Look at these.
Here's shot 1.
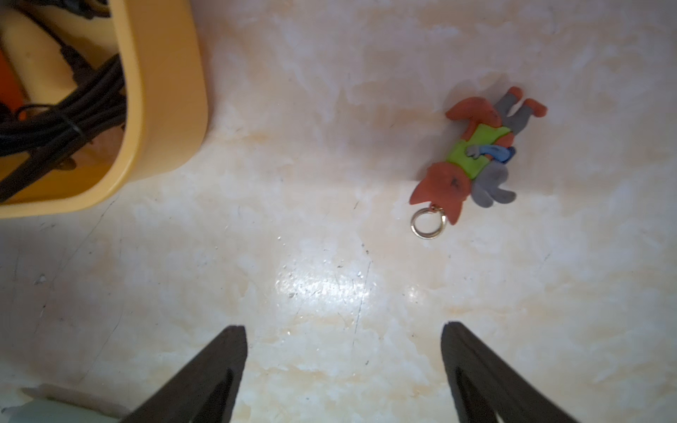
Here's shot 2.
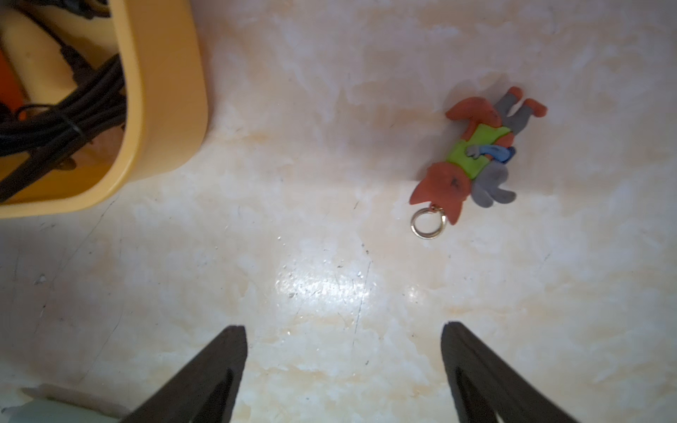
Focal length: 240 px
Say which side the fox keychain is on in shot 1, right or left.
right
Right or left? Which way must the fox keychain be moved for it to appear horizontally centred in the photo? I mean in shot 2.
left
